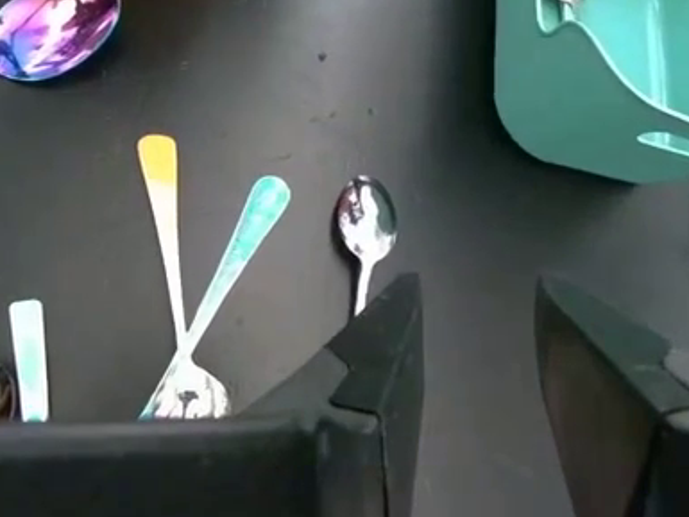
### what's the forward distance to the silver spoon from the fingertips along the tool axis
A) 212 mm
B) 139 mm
A) 212 mm

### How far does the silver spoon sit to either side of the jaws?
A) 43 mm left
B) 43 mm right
A) 43 mm left

